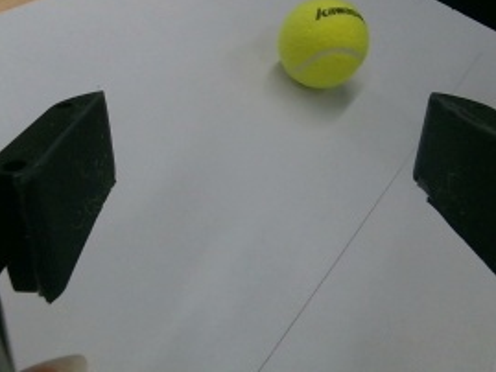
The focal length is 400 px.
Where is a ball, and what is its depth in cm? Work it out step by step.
Location: (323, 41)
Edges: (277, 43), (367, 43)
Apparent span = 367 - 277 = 90 px
Real span: about 6.4 cm
Depth = focal length * real span / apparent span = 400 * 6.4 / 90 = 28.4 cm
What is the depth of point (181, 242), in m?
0.21
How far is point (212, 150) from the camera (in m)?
0.26
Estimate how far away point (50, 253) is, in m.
0.07
